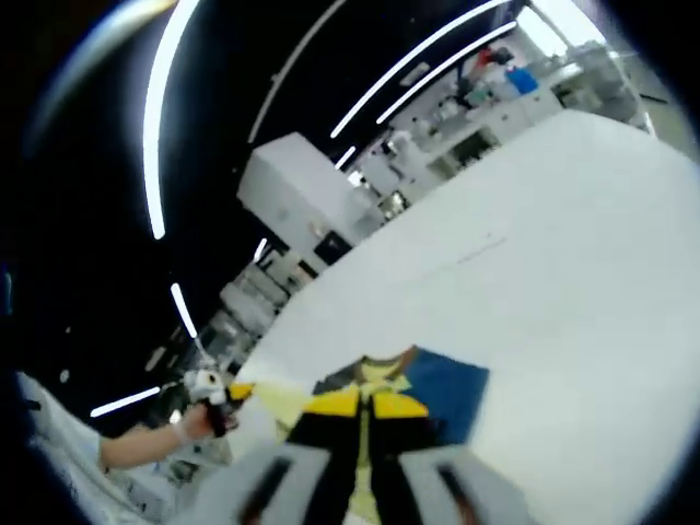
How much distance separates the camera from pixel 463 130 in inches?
76.71

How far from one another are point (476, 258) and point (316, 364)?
0.45 metres

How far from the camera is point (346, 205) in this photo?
310.5 centimetres

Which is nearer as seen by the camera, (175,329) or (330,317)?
(330,317)

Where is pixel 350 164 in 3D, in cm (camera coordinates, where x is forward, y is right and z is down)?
(591.0, -27.8, -335.7)

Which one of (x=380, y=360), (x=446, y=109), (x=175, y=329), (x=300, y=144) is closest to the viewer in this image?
(x=380, y=360)

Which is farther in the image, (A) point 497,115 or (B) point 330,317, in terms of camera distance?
(A) point 497,115

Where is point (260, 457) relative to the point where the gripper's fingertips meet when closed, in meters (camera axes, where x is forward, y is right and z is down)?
(-0.076, -0.043, 0.000)

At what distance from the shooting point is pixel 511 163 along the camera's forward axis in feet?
1.63

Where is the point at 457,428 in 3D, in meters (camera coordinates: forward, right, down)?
(0.174, 0.094, 0.140)

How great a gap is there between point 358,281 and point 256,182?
113.52 inches

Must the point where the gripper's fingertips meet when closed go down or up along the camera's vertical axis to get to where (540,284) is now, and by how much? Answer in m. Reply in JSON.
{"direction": "up", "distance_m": 0.053}

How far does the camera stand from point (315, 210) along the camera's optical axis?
9.302 ft

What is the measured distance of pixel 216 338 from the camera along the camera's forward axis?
5.13m

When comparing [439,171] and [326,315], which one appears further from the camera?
[439,171]

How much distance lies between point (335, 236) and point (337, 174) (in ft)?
3.74

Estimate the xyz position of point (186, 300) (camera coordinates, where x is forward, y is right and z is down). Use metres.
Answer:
(4.393, -4.210, 0.424)

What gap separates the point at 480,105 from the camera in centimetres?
338.2

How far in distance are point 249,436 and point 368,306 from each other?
531 millimetres

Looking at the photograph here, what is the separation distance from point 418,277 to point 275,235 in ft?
11.29

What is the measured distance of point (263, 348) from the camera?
1.40 meters

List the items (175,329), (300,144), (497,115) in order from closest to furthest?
(497,115) < (300,144) < (175,329)

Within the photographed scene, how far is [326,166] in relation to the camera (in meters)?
3.17

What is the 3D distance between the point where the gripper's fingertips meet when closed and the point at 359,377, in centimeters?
26.4

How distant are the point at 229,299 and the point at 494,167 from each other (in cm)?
642.3

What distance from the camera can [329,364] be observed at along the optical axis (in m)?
0.50

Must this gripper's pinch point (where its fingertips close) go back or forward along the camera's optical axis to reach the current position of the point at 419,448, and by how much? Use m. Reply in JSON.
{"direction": "back", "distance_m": 0.064}
